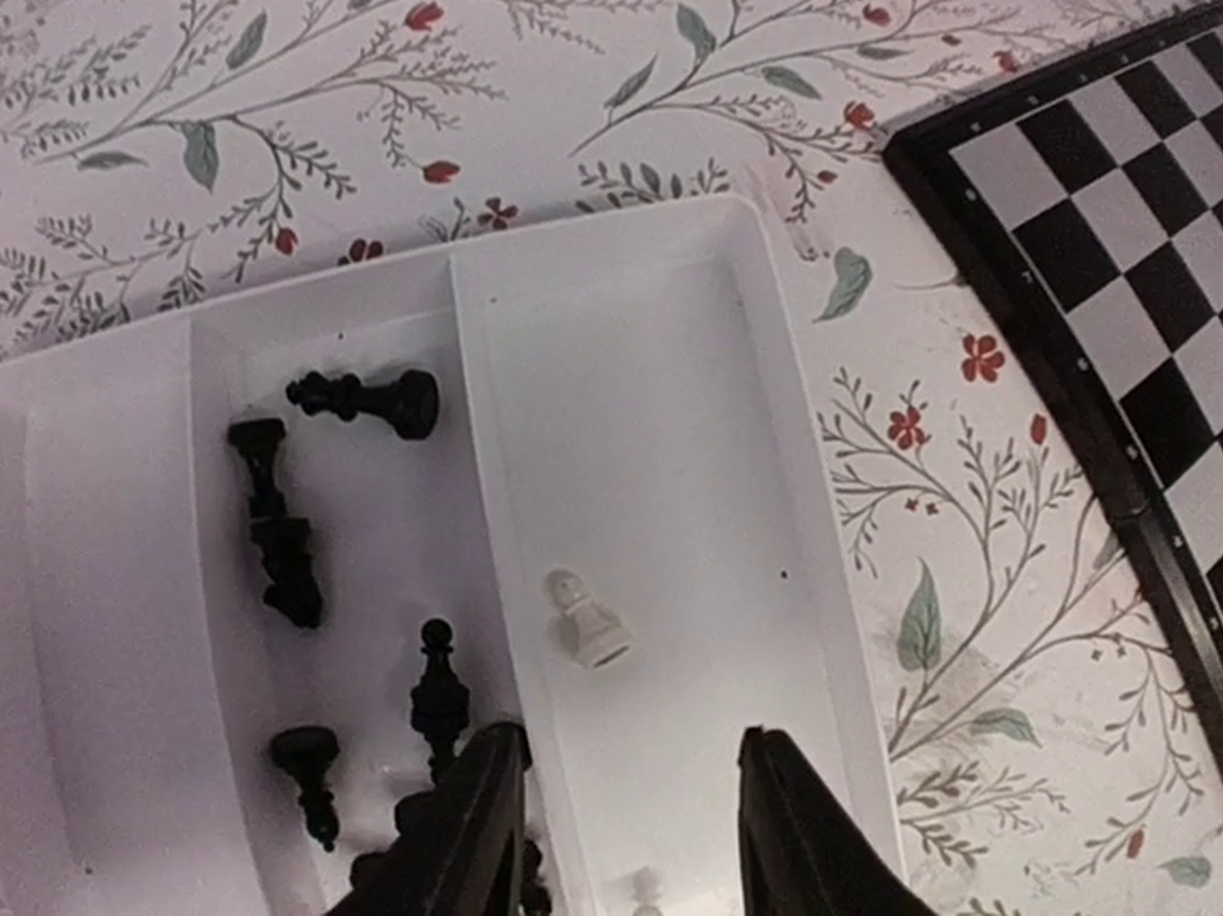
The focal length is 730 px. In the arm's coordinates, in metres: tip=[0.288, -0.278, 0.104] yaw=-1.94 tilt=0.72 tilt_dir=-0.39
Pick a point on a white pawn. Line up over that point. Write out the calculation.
White pawn: at (599, 638)
Where the gripper would land: (625, 680)
Error right in the picture ≈ -0.008 m
Error up in the picture ≈ 0.012 m
Picture right, in the arm's axes = (cos(yaw), sin(yaw)) = (cos(-1.94), sin(-1.94)) = (-0.361, -0.933)
Picture up, in the arm's axes = (-sin(yaw), cos(yaw)) = (0.933, -0.361)
Move = error right × picture right + error up × picture up = -0.008 × (-0.361, -0.933) + 0.012 × (0.933, -0.361) = (0.014, 0.003) m
Goal = tip + move = (0.288, -0.278) + (0.014, 0.003) = (0.302, -0.275) m
Distance to move = √(0.014² + 0.003²) = 0.014 m
Lined up to begin with (within 0.02 m)? 0.014 < 0.02, so yes
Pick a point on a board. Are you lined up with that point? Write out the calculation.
Board: at (1123, 198)
Where the gripper would land: (625, 680)
Error right in the picture ≈ 0.172 m
Error up in the picture ≈ 0.145 m
Picture right, in the arm's axes = (cos(yaw), sin(yaw)) = (cos(-1.94), sin(-1.94)) = (-0.361, -0.933)
Picture up, in the arm's axes = (-sin(yaw), cos(yaw)) = (0.933, -0.361)
Move = error right × picture right + error up × picture up = 0.172 × (-0.361, -0.933) + 0.145 × (0.933, -0.361) = (0.073, -0.213) m
Goal = tip + move = (0.288, -0.278) + (0.073, -0.213) = (0.361, -0.491) m
Distance to move = √(0.073² + (-0.213)²) = 0.225 m
Lined up (within 0.02 m)? 0.225 ≥ 0.02, so no
